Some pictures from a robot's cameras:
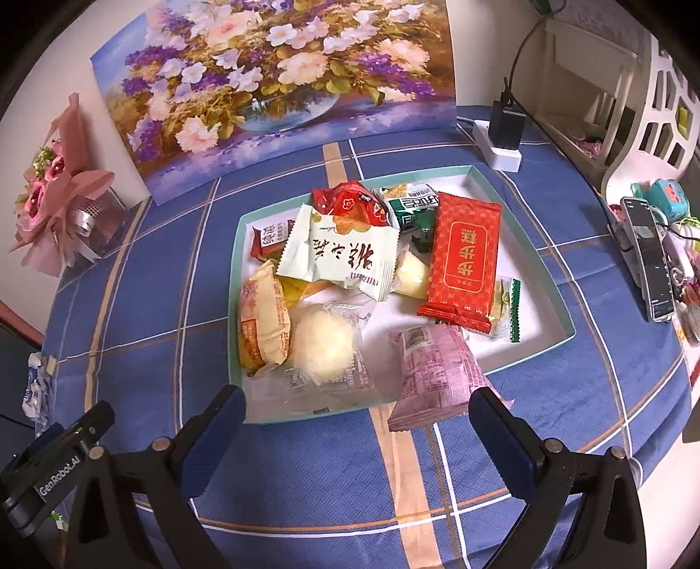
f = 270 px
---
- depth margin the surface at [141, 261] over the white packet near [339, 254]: 0.140 metres
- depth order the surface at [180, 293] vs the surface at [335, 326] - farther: The surface at [180, 293]
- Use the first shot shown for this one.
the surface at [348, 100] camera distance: 0.335 metres
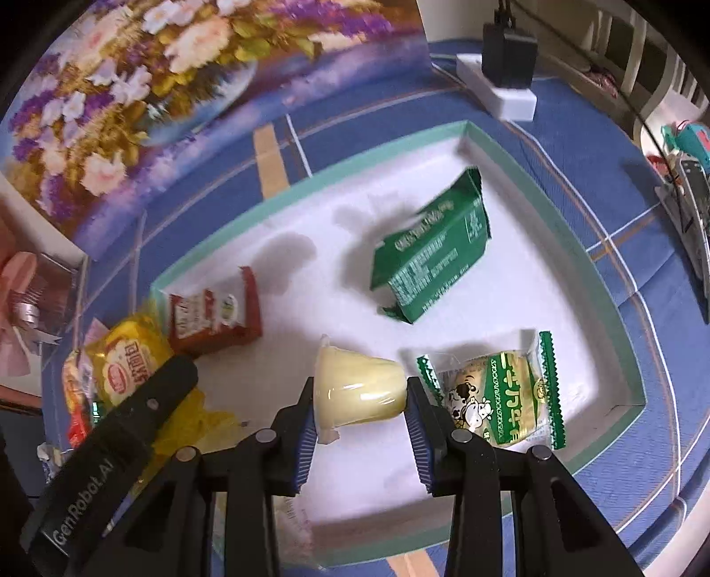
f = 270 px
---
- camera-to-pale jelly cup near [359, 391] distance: 0.104 metres
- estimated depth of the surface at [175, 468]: 0.053 metres
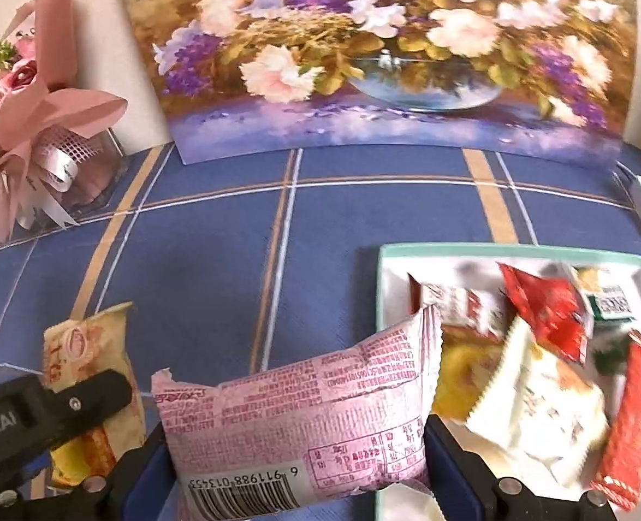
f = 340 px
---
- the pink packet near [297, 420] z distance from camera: 0.089 metres
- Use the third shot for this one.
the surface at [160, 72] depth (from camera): 0.328 metres
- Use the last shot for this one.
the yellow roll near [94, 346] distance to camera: 0.122 metres
